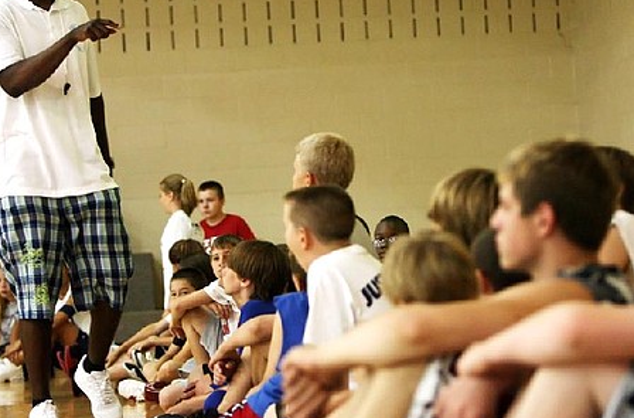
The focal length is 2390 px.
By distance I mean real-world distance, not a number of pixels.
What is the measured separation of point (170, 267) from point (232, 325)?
175 inches

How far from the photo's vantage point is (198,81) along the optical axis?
57.6 ft

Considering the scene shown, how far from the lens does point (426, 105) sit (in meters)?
17.6

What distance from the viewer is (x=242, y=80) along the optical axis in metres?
17.5

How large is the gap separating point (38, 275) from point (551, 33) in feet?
33.7

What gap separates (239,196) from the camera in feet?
57.2

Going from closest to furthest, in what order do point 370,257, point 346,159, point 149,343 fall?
point 370,257, point 346,159, point 149,343

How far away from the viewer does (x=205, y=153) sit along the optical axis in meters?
17.5

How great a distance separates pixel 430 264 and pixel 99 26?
3.81 m

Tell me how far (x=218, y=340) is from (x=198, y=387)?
664 mm

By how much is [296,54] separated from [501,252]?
14.0 metres

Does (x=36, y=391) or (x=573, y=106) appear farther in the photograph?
(x=573, y=106)

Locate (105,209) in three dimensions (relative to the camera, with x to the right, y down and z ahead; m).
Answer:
(-0.72, 0.00, 8.15)

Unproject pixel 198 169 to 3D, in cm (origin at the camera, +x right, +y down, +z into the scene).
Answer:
(-86, -29, 1750)

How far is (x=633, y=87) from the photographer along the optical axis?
15.8 m

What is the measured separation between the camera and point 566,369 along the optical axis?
3082 millimetres

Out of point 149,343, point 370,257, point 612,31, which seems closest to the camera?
point 370,257

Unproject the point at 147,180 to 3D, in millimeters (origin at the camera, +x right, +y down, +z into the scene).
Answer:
(-1232, -206, 17433)

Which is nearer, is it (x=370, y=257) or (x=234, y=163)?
(x=370, y=257)

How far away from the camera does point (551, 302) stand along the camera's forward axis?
11.3ft

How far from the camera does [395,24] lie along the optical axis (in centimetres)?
1764

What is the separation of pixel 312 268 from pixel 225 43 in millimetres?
12349

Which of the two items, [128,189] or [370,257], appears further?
[128,189]
